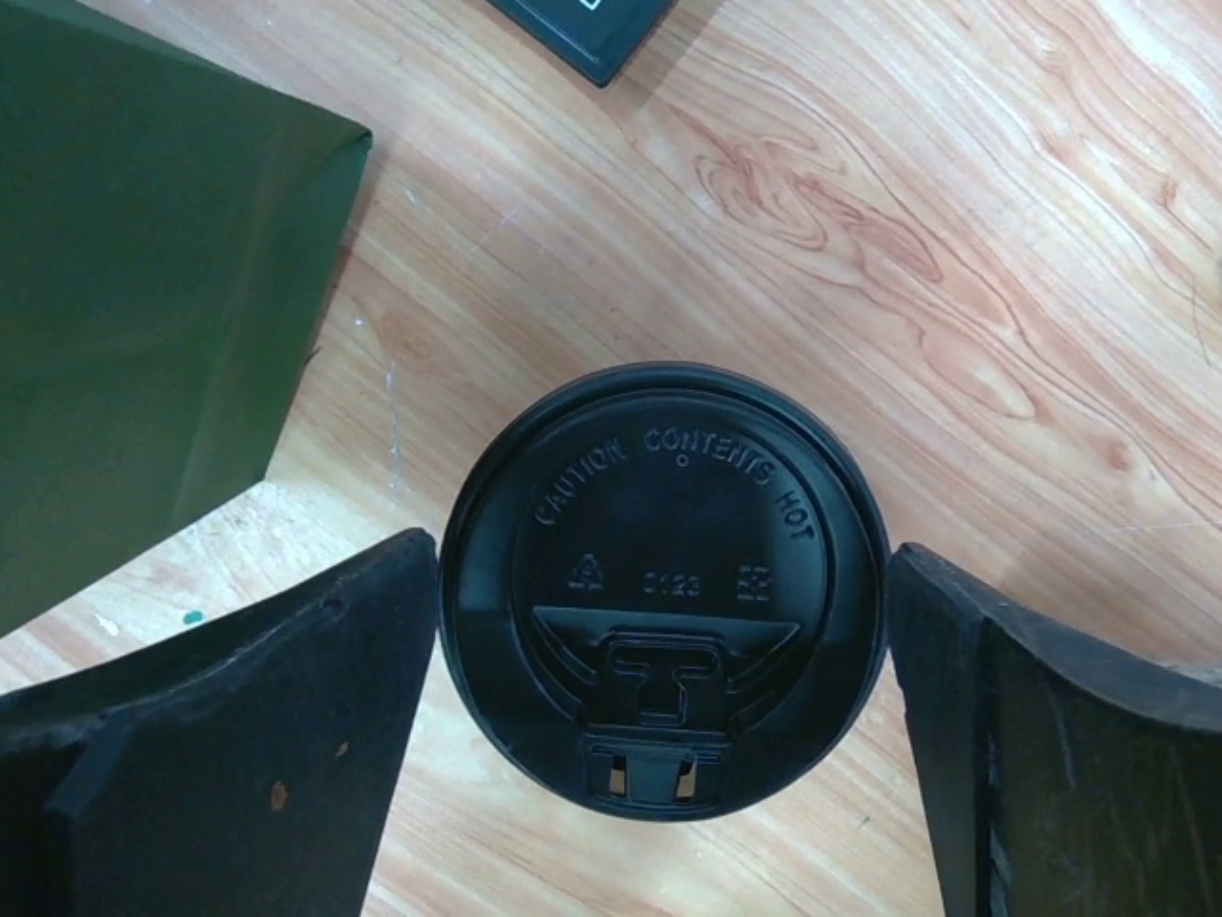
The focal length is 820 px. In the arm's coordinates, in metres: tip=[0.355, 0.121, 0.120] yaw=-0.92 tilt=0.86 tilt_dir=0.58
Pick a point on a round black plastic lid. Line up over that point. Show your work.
Round black plastic lid: at (663, 549)
Spot straight below the gripper: (659, 552)
Offset right in the image ~ 0.001 m
Offset up in the image ~ 0.002 m
Image right, in the arm's axes = (cos(yaw), sin(yaw)) = (cos(-0.92), sin(-0.92)) = (0.606, -0.796)
Image up, in the arm's axes = (-sin(yaw), cos(yaw)) = (0.796, 0.606)
Move = offset right * image right + offset up * image up = 0.001 * (0.606, -0.796) + 0.002 * (0.796, 0.606) = (0.002, 0.000) m
Target = tip + move = (0.355, 0.121) + (0.002, 0.000) = (0.357, 0.121) m
Distance to move = sqrt(0.002**2 + 0.000**2) = 0.002 m
Lined up before the move (within 0.02 m)? 0.002 < 0.02, so yes
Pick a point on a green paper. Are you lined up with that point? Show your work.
Green paper: at (50, 469)
Spot straight below the gripper: (659, 552)
Offset right in the image ~ -0.108 m
Offset up in the image ~ 0.017 m
Image right, in the arm's axes = (cos(yaw), sin(yaw)) = (cos(-0.92), sin(-0.92)) = (0.606, -0.796)
Image up, in the arm's axes = (-sin(yaw), cos(yaw)) = (0.796, 0.606)
Move = offset right * image right + offset up * image up = -0.108 * (0.606, -0.796) + 0.017 * (0.796, 0.606) = (-0.052, 0.096) m
Target = tip + move = (0.355, 0.121) + (-0.052, 0.096) = (0.303, 0.217) m
Distance to move = sqrt((-0.052)**2 + 0.096**2) = 0.109 m
Lined up (within 0.02 m)? 0.109 >= 0.02, so no
